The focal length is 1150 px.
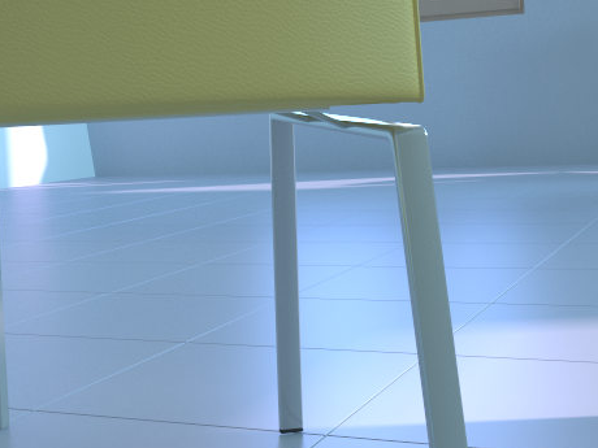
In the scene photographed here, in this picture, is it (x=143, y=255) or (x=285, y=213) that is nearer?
(x=285, y=213)

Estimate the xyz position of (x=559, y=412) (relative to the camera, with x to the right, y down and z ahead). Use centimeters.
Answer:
(27, 19, 125)

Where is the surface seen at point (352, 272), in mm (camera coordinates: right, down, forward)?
(105, 94, 2310)

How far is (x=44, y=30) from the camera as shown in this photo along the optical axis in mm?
686

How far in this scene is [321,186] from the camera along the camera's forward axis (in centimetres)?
478

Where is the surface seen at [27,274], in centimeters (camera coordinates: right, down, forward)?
(-58, 11, 246)

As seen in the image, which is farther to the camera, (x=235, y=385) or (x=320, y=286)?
(x=320, y=286)

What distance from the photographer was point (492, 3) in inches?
219

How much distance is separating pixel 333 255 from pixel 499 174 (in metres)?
2.56

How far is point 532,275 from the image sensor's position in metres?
2.18

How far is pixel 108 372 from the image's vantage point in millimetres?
1498

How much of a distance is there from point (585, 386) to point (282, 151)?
1.54ft

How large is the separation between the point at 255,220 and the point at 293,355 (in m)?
2.29

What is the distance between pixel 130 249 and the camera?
2830 millimetres

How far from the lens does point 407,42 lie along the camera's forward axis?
77cm

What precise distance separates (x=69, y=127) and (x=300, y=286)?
430 centimetres

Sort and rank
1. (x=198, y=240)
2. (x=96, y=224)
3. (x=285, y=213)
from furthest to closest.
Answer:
(x=96, y=224)
(x=198, y=240)
(x=285, y=213)

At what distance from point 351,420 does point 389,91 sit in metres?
0.56

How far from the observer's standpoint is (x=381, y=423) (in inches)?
48.1

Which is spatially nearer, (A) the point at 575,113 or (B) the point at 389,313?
(B) the point at 389,313

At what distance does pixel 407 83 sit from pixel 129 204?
11.7 ft

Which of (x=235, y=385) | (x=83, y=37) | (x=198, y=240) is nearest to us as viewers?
(x=83, y=37)

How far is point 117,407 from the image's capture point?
1320 mm
